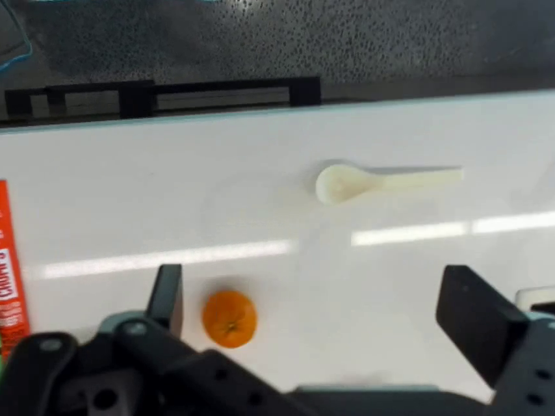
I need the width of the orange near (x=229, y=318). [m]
0.053 m
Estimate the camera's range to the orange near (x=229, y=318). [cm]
43.9 cm
